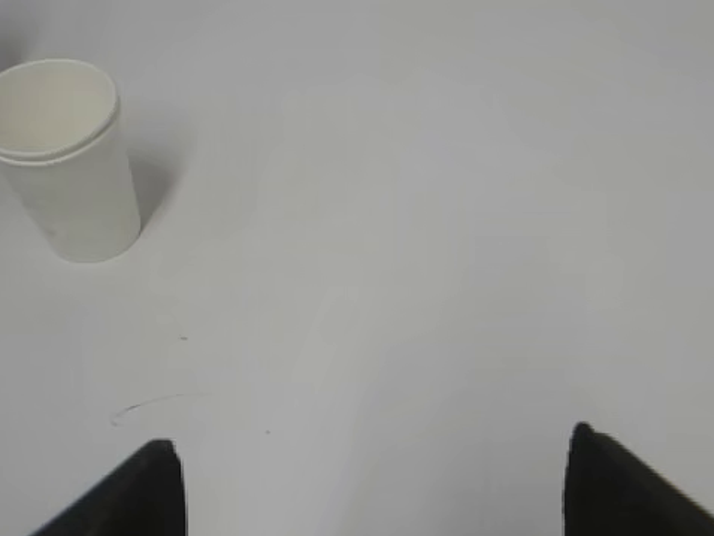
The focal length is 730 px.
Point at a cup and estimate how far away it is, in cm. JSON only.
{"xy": [45, 115], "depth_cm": 38.4}
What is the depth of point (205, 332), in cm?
38.3
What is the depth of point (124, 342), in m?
0.38
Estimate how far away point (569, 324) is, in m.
0.39
